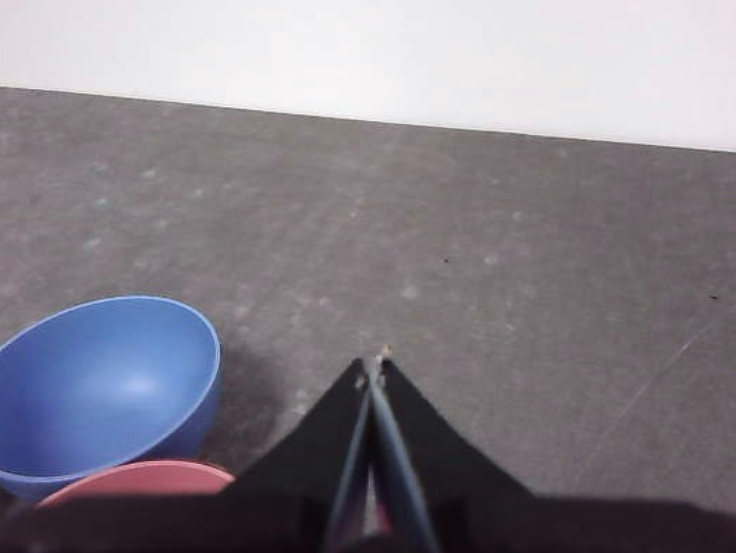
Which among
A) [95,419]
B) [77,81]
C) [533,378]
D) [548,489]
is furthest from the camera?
[77,81]

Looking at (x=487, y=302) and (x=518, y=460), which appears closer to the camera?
(x=518, y=460)

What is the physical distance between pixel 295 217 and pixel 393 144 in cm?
19.8

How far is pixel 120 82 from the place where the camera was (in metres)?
0.892

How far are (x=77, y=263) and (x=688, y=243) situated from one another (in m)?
0.569

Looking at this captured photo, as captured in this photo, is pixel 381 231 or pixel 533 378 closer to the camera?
pixel 533 378

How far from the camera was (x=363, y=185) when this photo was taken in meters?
0.689

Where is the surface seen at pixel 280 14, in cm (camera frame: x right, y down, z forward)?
(-11.0, -32.8, 77.7)

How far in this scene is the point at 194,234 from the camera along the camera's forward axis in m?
0.620

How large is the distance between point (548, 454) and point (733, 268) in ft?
0.917

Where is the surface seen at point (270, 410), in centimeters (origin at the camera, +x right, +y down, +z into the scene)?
(-6.8, 9.4, 44.6)

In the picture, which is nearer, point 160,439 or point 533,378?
point 160,439

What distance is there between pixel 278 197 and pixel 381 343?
0.250 meters

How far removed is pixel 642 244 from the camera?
0.587 m

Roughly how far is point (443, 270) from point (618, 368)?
0.169 metres

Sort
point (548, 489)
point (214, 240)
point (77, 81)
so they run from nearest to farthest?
1. point (548, 489)
2. point (214, 240)
3. point (77, 81)

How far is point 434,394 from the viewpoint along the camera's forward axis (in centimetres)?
45.2

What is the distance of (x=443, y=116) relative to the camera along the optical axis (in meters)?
0.802

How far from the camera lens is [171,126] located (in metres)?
0.825

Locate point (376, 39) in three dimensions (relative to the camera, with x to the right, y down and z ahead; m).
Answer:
(0.010, -0.292, 0.765)

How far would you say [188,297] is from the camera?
0.543m

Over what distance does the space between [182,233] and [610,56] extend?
0.512m

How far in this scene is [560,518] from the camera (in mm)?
57
